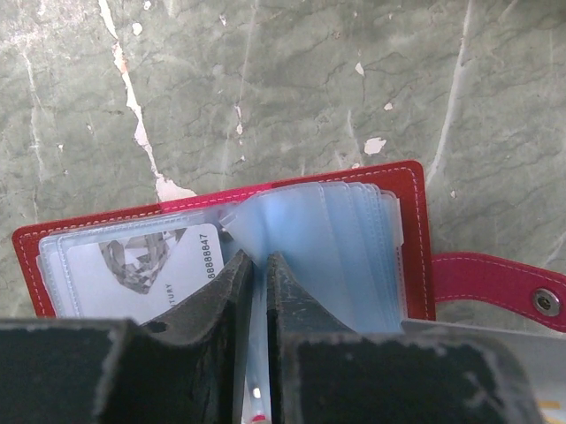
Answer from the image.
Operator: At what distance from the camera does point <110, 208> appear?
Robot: 5.8 inches
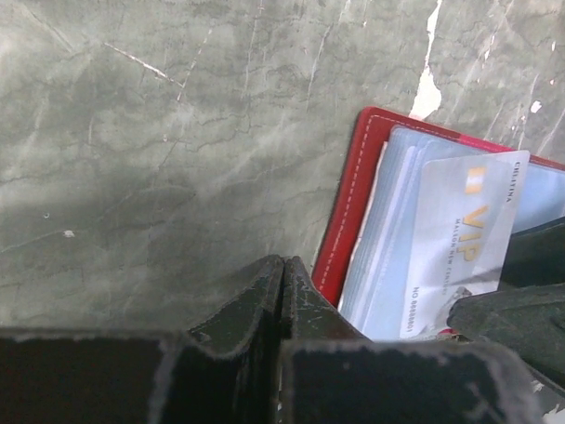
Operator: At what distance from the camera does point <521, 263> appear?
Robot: 7.3 inches
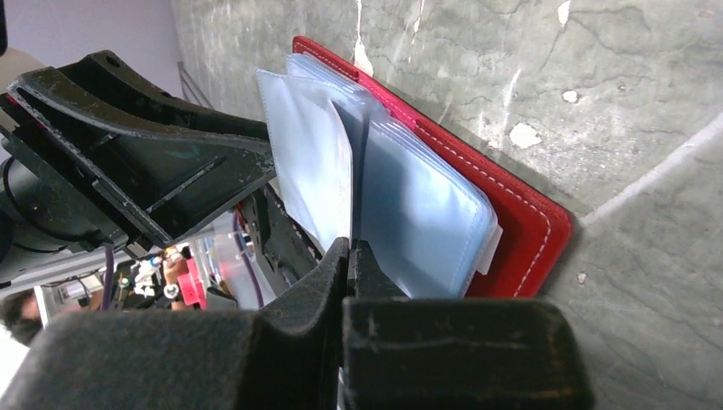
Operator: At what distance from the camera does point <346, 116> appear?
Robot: 5.9 inches
